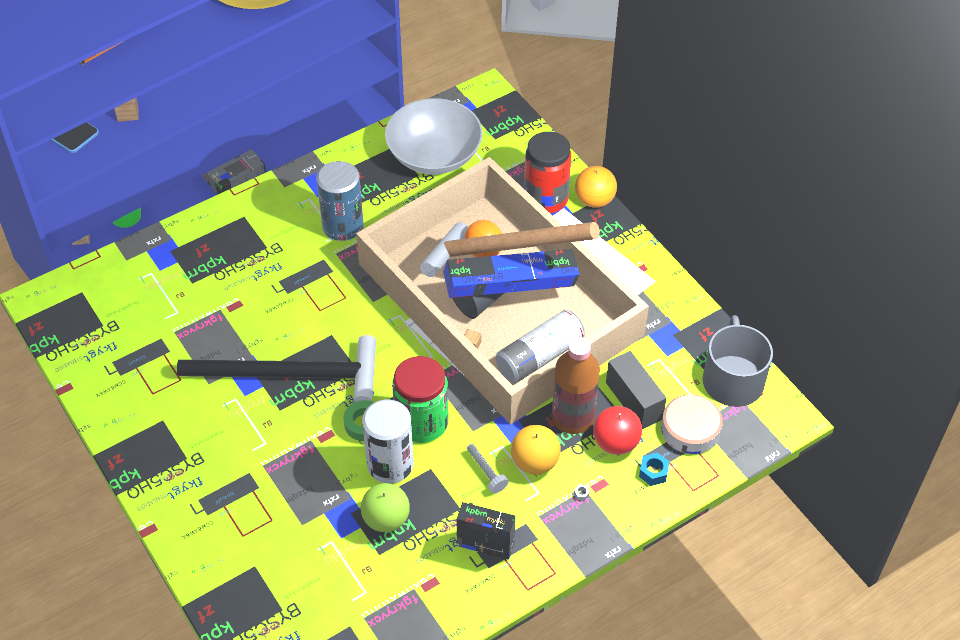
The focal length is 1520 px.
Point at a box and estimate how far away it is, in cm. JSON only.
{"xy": [485, 530], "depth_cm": 202.5}
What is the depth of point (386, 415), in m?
2.07
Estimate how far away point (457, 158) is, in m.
2.51
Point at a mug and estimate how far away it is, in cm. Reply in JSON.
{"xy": [737, 364], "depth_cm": 226.4}
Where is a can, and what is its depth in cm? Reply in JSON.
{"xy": [388, 441], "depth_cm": 205.0}
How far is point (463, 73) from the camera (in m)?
3.76
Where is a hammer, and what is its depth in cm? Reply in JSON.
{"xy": [500, 242], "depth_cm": 222.5}
